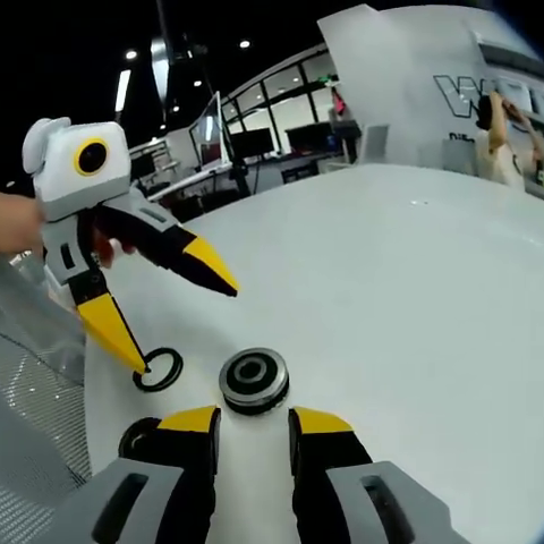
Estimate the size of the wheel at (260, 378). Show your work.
Actual size ≈ 3.9 cm
Edges: (222, 393), (286, 368)
Size in the image = √((286 − 222)² + (393 − 368)²) = 69 px
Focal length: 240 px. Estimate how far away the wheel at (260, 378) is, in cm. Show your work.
Distance = focal length × actual size / size in the image = 240 × 3.9 / 69 = 13.6 cm
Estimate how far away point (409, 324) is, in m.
0.154
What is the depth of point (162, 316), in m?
0.245
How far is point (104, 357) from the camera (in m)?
0.206
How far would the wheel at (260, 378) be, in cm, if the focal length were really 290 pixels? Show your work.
Distance = focal length × actual size / size in the image = 290 × 3.9 / 69 = 16.4 cm
